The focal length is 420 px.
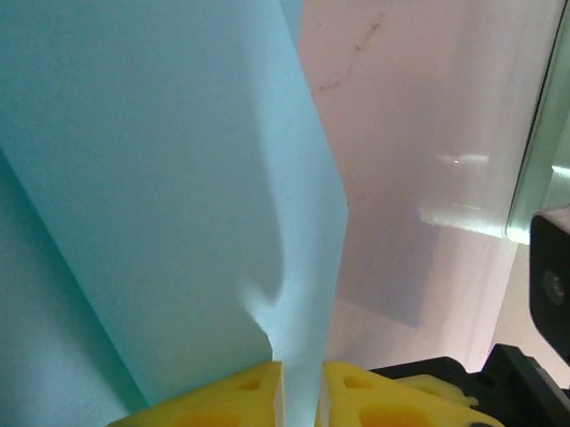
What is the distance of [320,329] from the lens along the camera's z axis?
0.411 feet

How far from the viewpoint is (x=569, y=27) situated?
38.3 cm

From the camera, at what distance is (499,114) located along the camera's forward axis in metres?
0.278

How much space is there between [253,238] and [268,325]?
24 millimetres

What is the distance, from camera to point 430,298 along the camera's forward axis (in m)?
0.247

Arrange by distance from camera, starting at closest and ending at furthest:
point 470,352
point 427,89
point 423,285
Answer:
point 427,89
point 423,285
point 470,352

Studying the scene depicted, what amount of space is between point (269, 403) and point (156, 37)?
2.37 inches

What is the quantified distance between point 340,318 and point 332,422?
3.27 inches

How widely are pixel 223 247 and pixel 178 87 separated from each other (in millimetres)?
30

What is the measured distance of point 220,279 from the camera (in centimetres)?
8.2

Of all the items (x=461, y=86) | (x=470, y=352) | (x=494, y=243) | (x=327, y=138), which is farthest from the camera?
(x=470, y=352)

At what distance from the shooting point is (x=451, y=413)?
0.065 meters

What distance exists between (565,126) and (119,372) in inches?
16.96

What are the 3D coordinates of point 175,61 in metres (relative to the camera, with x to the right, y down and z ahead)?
(-0.016, -0.023, 0.064)

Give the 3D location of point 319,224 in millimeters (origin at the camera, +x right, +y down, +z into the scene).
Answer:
(9, 3, 112)

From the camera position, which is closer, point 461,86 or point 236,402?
point 236,402

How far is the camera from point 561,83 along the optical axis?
384 millimetres

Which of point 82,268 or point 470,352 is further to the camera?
point 470,352

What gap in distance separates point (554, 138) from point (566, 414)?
33.4 centimetres

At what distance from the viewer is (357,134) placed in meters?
0.126

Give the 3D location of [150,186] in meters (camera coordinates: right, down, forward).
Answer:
(-0.020, -0.004, 0.065)

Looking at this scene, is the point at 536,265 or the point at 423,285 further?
the point at 423,285

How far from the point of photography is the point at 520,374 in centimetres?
13.8
